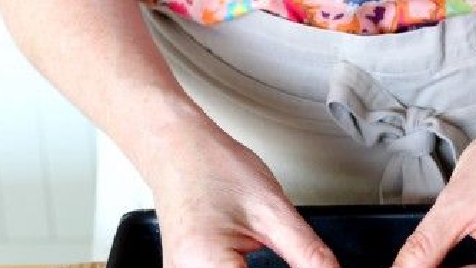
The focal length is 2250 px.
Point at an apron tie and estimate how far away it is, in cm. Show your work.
Position in the image: (396, 134)
Endpoints: (332, 73), (445, 182)
Apparent size = sqrt((445 - 332)**2 + (182 - 73)**2) = 157 px
Actual size ~ 8.1 cm
Depth = focal length * actual size / apparent size = 2250 * 8.1 / 157 = 116.1 cm
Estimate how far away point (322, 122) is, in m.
1.176
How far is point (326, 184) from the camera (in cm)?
119.5
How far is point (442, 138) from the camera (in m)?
1.152
